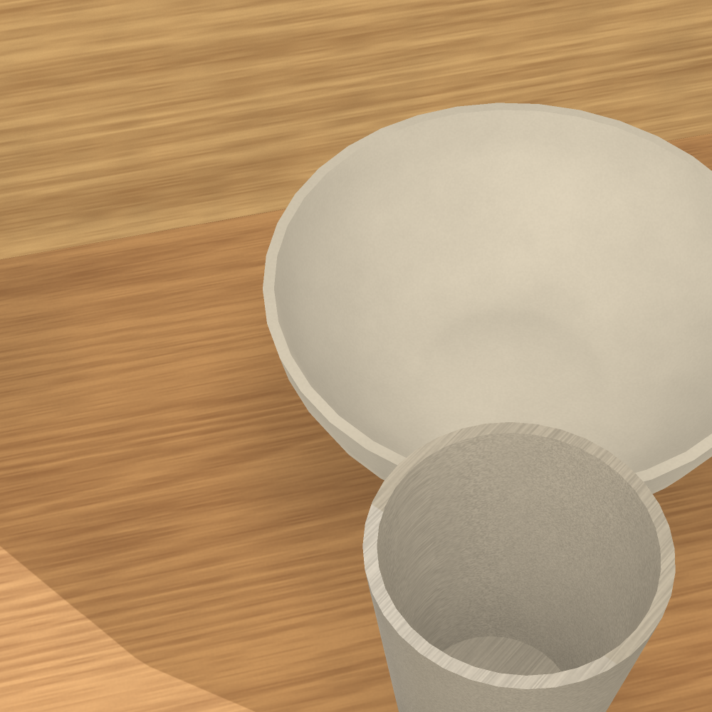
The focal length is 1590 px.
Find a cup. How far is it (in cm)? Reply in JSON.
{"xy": [515, 572], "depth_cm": 38.9}
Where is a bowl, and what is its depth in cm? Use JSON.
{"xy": [502, 286], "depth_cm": 48.1}
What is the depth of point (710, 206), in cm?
45.1
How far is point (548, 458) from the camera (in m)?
0.360
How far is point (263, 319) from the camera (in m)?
0.480
